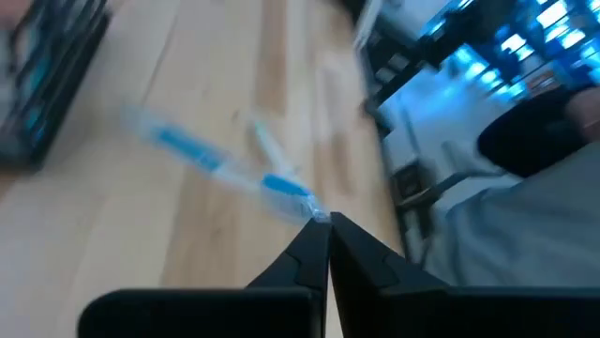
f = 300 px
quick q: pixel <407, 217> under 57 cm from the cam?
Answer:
yes
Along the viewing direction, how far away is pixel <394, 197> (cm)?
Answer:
35 cm
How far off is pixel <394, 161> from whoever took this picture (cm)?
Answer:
40 cm
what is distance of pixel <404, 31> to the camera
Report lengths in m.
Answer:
0.67 m
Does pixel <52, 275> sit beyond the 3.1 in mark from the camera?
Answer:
yes
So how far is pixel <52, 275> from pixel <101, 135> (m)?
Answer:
0.09 m
